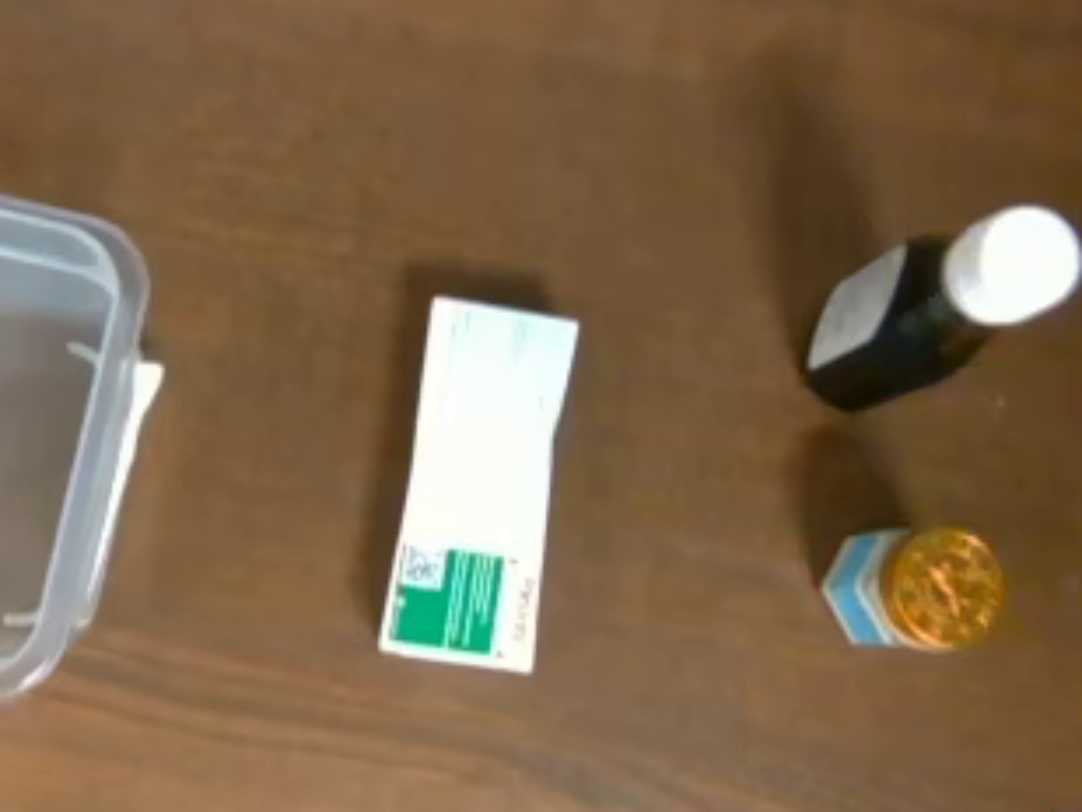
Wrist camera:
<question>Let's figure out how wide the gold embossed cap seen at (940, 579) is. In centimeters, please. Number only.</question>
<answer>4.0</answer>
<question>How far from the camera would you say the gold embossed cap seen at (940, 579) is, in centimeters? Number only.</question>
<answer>36.7</answer>
